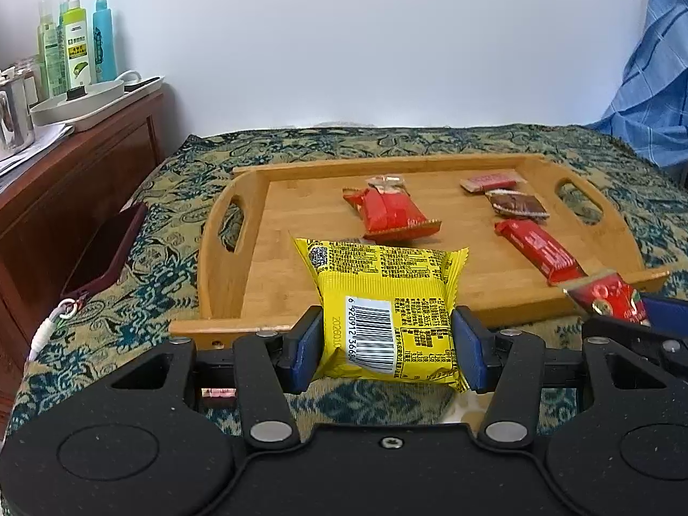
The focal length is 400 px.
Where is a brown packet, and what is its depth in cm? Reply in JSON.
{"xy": [517, 205], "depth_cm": 37.0}
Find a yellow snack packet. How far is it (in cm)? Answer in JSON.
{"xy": [388, 305], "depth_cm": 14.9}
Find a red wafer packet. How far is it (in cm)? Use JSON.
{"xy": [388, 213], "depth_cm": 32.3}
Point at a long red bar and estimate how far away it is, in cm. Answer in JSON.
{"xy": [538, 251], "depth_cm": 30.8}
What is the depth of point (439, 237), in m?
0.352
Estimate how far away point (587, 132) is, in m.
0.714
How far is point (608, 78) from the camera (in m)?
0.778
